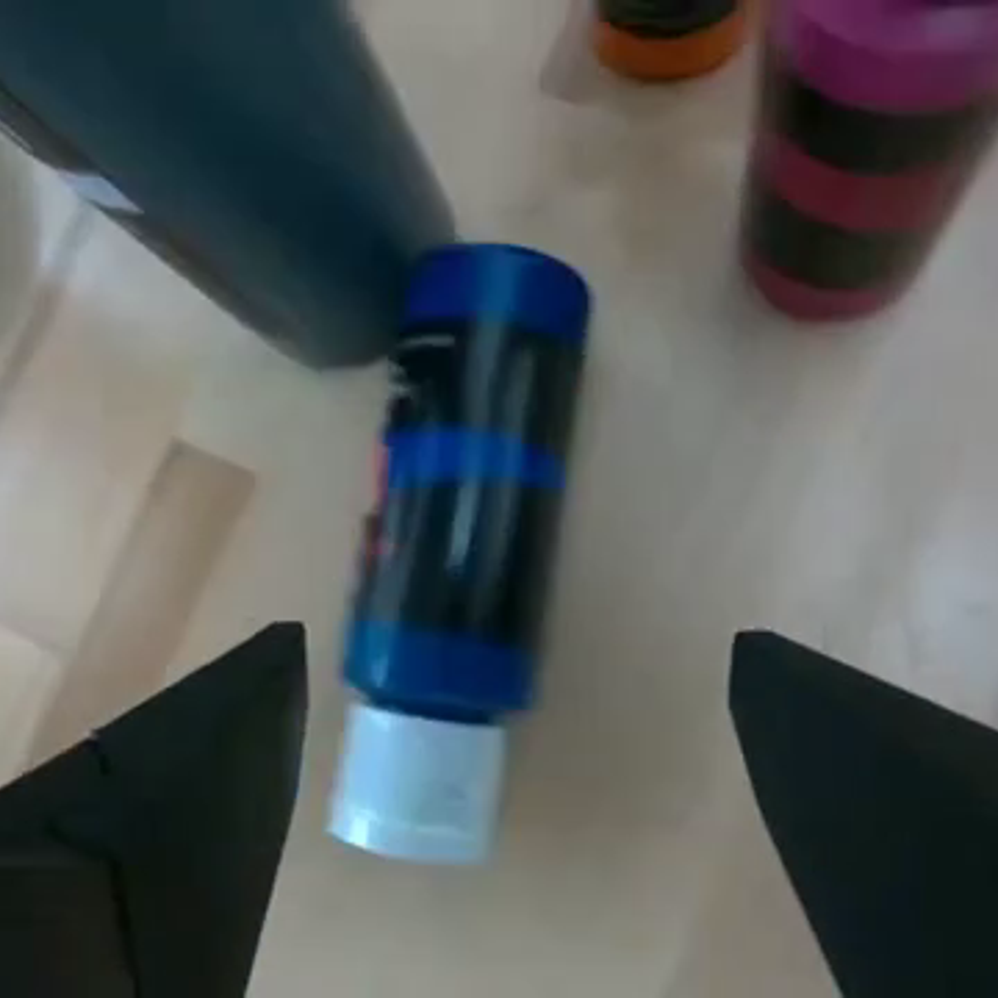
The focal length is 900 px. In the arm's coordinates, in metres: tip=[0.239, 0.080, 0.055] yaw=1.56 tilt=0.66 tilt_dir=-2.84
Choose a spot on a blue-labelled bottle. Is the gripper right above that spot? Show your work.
Blue-labelled bottle: pixel (483, 361)
Spot straight below the gripper: (570, 694)
Offset right in the image ≈ -0.008 m
Offset up in the image ≈ 0.049 m
Image right, in the arm's axes = (cos(yaw), sin(yaw)) = (cos(1.56), sin(1.56)) = (0.011, 1.000)
Image up, in the arm's axes = (-sin(yaw), cos(yaw)) = (-1.000, 0.011)
Move = offset right × image right + offset up × image up = -0.008 × (0.011, 1.000) + 0.049 × (-1.000, 0.011) = (-0.049, -0.007) m
New position = tip + move = (0.239, 0.080) + (-0.049, -0.007) = (0.190, 0.073) m
Length of the move = √((-0.049)² + (-0.007)²) = 0.049 m
Lined up (within 0.02 m)? 0.049 ≥ 0.02, so no
